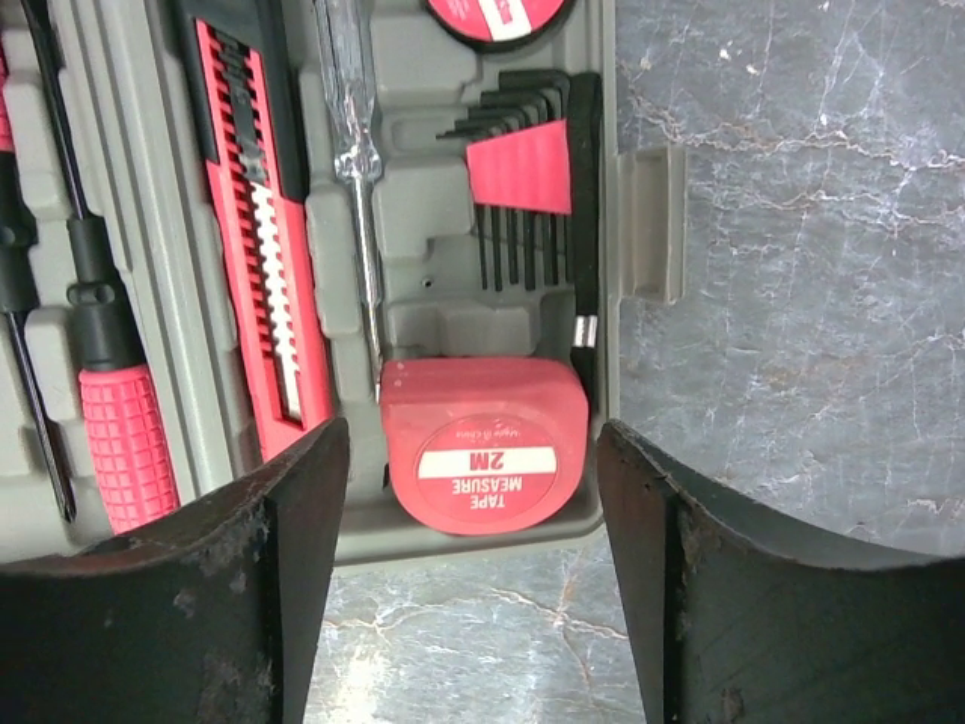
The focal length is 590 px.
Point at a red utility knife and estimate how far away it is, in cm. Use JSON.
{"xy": [235, 61], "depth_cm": 15.5}
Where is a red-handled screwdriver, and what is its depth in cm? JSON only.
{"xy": [122, 415], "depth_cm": 17.1}
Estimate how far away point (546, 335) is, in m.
0.19
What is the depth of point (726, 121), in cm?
18.9
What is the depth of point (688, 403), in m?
0.21
